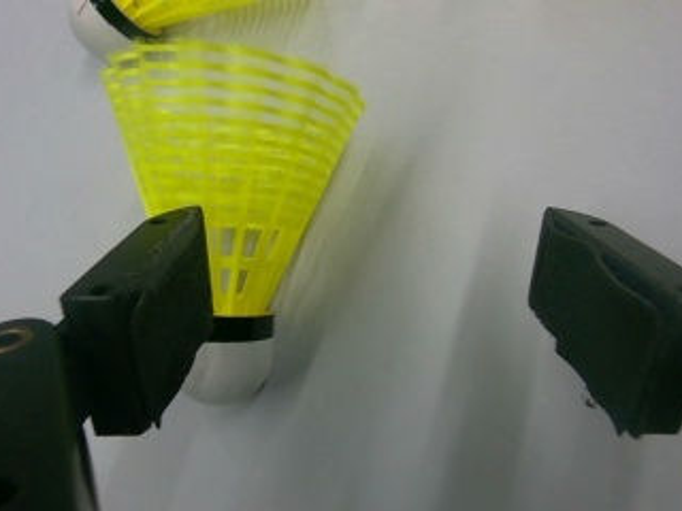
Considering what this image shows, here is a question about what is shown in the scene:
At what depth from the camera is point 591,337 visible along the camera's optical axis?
0.269 ft

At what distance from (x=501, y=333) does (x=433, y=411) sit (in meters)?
0.027

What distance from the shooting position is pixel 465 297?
4.87 inches

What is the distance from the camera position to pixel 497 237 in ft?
0.414

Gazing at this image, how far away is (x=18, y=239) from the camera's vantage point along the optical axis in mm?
159

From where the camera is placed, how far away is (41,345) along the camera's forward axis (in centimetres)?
6.5

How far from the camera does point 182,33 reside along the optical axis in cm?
16.8

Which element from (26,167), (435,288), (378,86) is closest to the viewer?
(435,288)

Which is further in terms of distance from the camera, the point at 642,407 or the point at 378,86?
the point at 378,86

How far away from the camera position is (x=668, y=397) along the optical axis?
0.070m

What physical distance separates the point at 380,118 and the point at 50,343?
0.109 metres

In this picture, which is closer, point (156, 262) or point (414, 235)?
point (156, 262)

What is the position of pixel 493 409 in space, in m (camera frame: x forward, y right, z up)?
(0.115, 0.038, -0.039)

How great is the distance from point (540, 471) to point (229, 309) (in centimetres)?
8.3

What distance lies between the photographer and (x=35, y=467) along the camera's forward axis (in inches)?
1.87

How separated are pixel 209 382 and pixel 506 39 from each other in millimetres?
131

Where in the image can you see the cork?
[229, 373]

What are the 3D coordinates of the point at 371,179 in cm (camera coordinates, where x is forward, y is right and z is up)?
(13.8, 0.9, 2.3)
